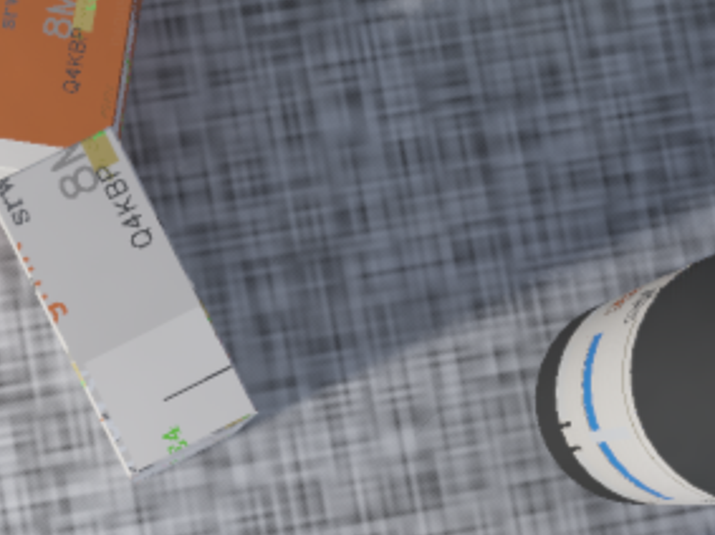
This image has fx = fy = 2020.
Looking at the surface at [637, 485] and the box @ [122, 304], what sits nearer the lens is the box @ [122, 304].
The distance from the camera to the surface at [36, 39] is 26.5 inches.
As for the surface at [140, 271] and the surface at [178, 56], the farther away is the surface at [178, 56].
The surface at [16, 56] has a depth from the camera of 26.4 inches.
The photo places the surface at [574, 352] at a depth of 26.9 inches.
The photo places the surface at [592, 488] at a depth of 28.5 inches.
